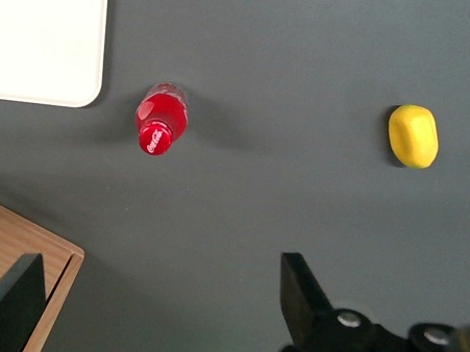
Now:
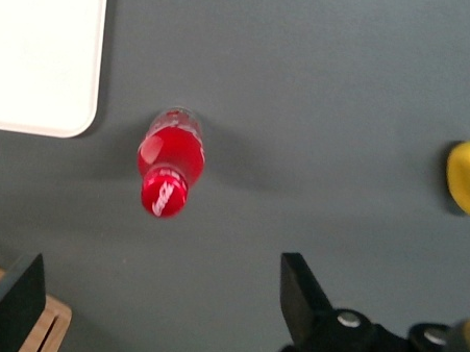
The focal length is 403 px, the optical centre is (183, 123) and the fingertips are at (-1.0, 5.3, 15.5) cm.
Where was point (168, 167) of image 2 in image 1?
[158, 120]
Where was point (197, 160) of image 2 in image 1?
[181, 118]
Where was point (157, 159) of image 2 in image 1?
[149, 115]
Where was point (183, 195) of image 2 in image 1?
[170, 140]
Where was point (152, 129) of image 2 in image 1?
[146, 97]
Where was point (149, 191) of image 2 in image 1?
[144, 136]
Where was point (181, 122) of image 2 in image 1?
[169, 90]
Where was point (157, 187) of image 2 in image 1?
[150, 134]
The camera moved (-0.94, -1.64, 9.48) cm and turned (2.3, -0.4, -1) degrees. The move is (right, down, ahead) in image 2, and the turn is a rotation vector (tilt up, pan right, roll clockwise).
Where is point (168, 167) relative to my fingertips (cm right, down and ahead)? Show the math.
Match in image 1: (158, 120)
Lens distortion: small
With the camera's turn undone = (158, 120) rotated by (-2.3, 0.4, 1) degrees = (161, 136)
Disparity in y = 136 - 167 = -31 px
Pixels from centre = 136 - 123 = 13 px
Depth = (focal length × move down - pixels from centre × move ahead) / disparity = (403 × (-1.64) - 13 × 9.48) / (-31) = (-660.92 - 123.24) / (-31) = -784.16 / (-31) = 25.3 cm
Right of the camera = (x - centre x) × depth / focal length = (168 - 183) × 25.3 / 403 = -0.9 cm
Down from the camera = (y - centre y) × depth / focal length = (167 - 123) × 25.3 / 403 = 2.8 cm
Offset = (right, down, depth) - fingertips = (-0.9, 2.8, 25.3) - (-1.0, 5.3, 15.5) = (0.1, -2.5, 9.8) cm
Is that point where the fingertips would close? no
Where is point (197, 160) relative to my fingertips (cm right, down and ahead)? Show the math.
Match in image 1: (181, 118)
Lens distortion: small
With the camera's turn undone = (181, 118) rotated by (-2.3, 0.4, 1) degrees = (184, 134)
Disparity in y = 134 - 160 = -26 px
Pixels from centre = 134 - 123 = 11 px
Depth = (focal length × move down - pixels from centre × move ahead) / disparity = (403 × (-1.64) - 11 × 9.48) / (-26) = (-660.92 - 104.28) / (-26) = -765.2 / (-26) = 29.4 cm
Right of the camera = (x - centre x) × depth / focal length = (197 - 183) × 29.4 / 403 = 1.0 cm
Down from the camera = (y - centre y) × depth / focal length = (160 - 123) × 29.4 / 403 = 2.7 cm
Offset = (right, down, depth) - fingertips = (1.0, 2.7, 29.4) - (-1.0, 5.3, 15.5) = (2.0, -2.6, 13.9) cm
Is that point where the fingertips would close? no
